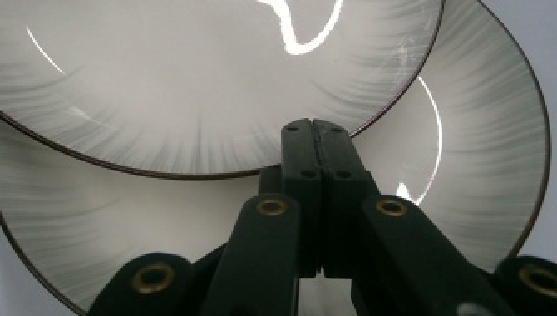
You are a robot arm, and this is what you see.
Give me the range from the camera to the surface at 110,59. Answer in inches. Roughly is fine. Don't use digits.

six inches

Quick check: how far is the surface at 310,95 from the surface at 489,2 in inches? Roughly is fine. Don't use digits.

five inches

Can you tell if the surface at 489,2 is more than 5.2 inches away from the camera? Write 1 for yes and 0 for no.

1

